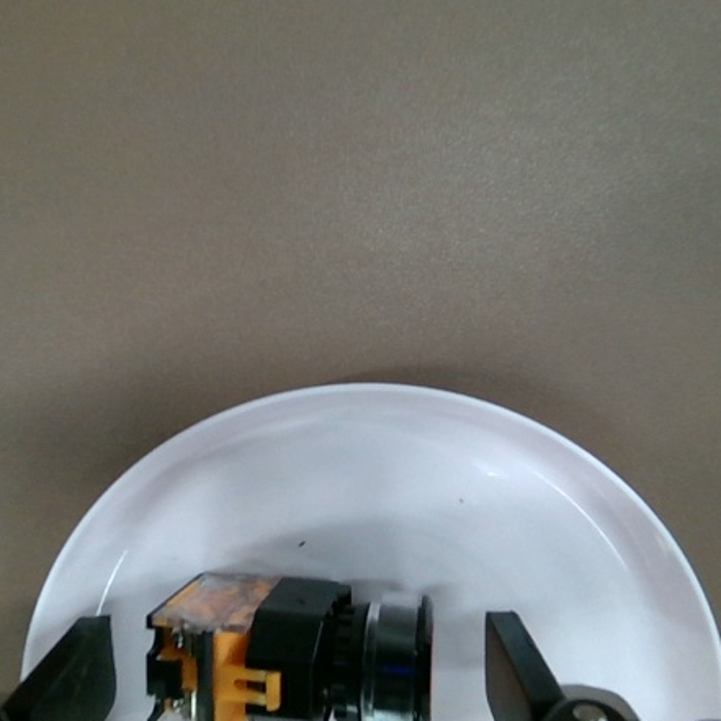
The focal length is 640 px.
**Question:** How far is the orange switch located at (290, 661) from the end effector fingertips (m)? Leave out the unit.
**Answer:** 0.018

